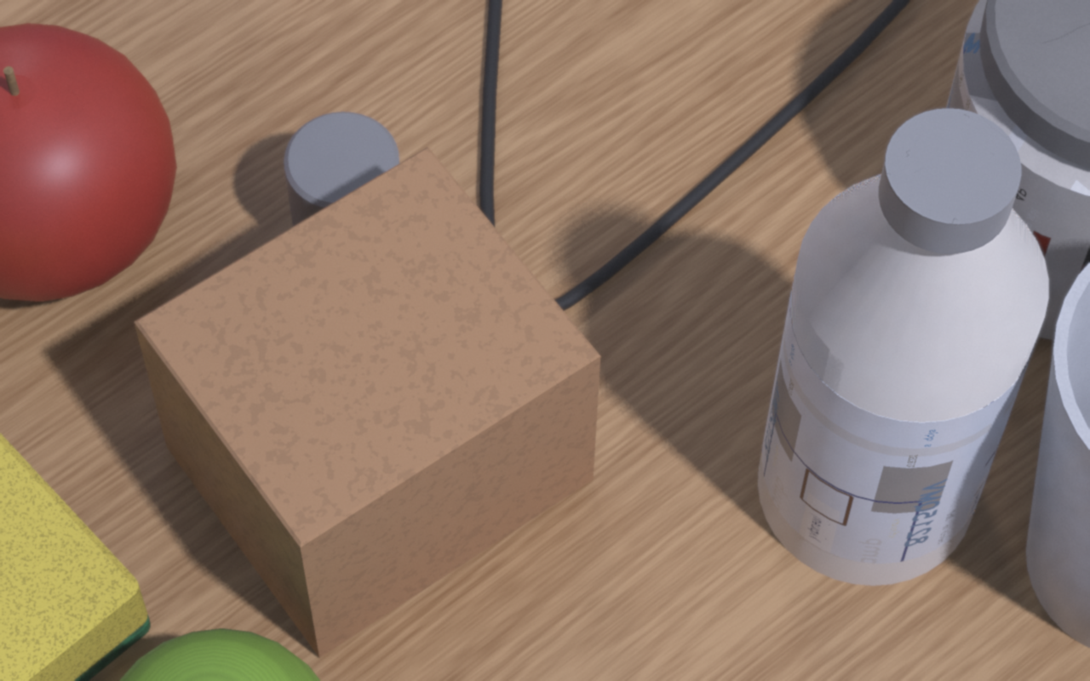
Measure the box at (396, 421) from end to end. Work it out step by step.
True span ≈ 10.4 cm
Endpoints: (276, 237), (481, 551)
Apparent span = sqrt((481 - 276)^2 + (551 - 237)^2) = 375 px
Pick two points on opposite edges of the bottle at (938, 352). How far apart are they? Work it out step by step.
True span ≈ 5.8 cm
Endpoints: (785, 322), (1025, 370)
Apparent span = sqrt((1025 - 785)^2 + (370 - 322)^2) = 245 px
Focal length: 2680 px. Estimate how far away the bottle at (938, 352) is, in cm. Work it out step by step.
Depth = focal length * true span / apparent span = 2680 * 5.8 / 245 = 63.4 cm
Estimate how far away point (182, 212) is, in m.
0.776
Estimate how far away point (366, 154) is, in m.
0.739
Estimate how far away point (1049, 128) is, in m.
0.676
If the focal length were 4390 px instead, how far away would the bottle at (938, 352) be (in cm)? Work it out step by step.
Depth = focal length * true span / apparent span = 4390 * 5.8 / 245 = 103.9 cm
